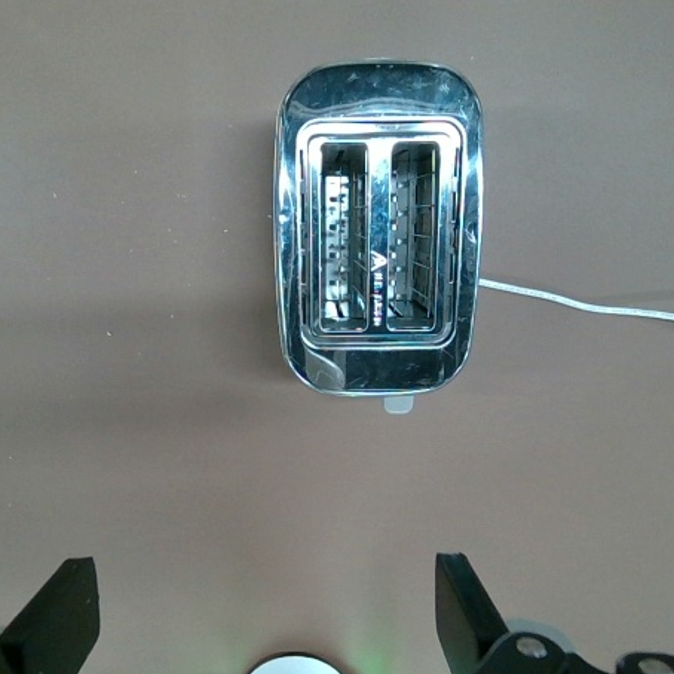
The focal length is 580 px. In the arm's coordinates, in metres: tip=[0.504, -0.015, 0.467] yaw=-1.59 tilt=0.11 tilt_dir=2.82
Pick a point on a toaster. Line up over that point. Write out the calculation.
Toaster: at (379, 224)
Spot straight below the gripper: (299, 351)
Offset right in the image ≈ 0.059 m
Offset up in the image ≈ 0.094 m
Image right, in the arm's axes = (cos(yaw), sin(yaw)) = (cos(-1.59), sin(-1.59)) = (-0.019, -1.000)
Image up, in the arm's axes = (-sin(yaw), cos(yaw)) = (1.000, -0.019)
Move = offset right × image right + offset up × image up = 0.059 × (-0.019, -1.000) + 0.094 × (1.000, -0.019) = (0.093, -0.061) m
Target = tip + move = (0.504, -0.015) + (0.093, -0.061) = (0.597, -0.076) m
Distance to move = √(0.093² + (-0.061)²) = 0.111 m
Lined up before moving (within 0.02 m)? 0.111 ≥ 0.02, so no
